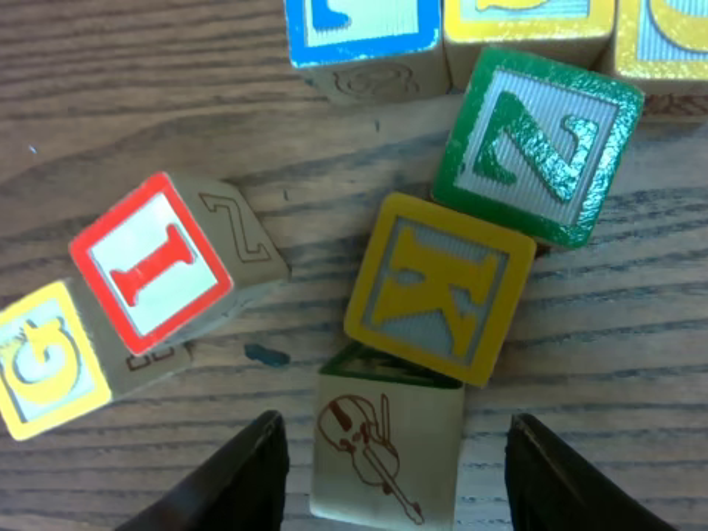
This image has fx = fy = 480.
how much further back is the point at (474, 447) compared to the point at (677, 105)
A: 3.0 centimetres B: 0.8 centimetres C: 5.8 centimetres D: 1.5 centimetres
A
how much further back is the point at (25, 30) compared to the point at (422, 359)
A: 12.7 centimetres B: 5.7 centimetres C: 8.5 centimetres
B
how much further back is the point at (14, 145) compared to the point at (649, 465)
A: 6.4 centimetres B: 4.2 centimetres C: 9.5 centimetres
B
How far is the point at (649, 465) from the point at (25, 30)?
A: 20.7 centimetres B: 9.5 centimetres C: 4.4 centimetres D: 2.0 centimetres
A
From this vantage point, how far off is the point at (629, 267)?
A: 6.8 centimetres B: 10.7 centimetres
B
